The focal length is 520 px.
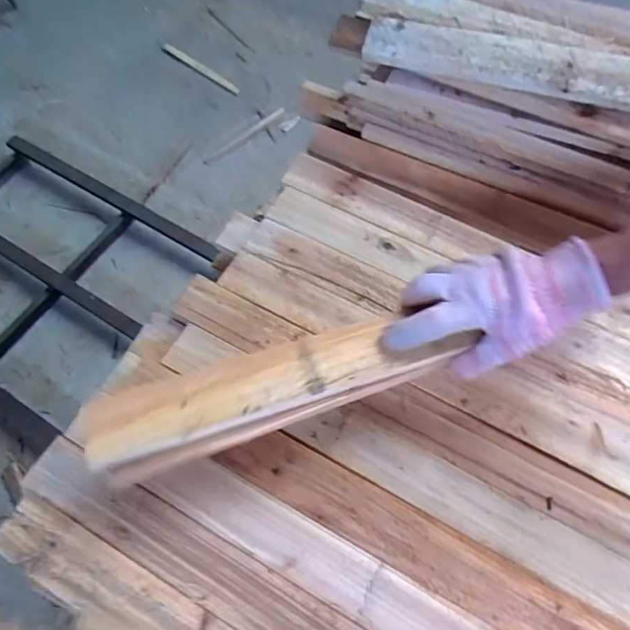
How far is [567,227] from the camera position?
617mm

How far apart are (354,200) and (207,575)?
1.404 ft

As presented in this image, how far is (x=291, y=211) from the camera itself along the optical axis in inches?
24.49

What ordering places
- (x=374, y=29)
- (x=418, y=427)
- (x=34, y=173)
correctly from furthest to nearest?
(x=34, y=173), (x=374, y=29), (x=418, y=427)

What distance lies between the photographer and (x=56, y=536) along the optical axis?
1.491 feet

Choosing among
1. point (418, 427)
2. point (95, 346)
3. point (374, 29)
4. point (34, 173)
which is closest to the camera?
point (418, 427)

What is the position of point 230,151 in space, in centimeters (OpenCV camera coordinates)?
(-40.2, -78.2, 248.4)

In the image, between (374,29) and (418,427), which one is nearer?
(418,427)

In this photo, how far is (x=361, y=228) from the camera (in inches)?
24.24

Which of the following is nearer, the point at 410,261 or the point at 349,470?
the point at 349,470

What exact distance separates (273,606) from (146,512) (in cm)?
13.5

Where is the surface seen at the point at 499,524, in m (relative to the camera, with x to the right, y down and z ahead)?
(0.165, 0.187, 0.477)

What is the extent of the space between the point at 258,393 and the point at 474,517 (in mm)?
229

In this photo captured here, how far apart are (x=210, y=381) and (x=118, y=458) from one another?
0.091 meters

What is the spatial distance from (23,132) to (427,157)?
2.237 m

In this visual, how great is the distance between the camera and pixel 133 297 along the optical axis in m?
2.002

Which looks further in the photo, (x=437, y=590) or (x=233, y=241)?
(x=233, y=241)

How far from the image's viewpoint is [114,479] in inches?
15.98

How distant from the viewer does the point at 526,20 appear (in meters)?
0.614

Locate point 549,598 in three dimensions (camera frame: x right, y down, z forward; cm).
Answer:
(19.7, 23.8, 45.2)

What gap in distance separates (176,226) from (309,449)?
1799 millimetres

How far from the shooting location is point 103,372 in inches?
77.72

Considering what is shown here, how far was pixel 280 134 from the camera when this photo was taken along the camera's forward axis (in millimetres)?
2491
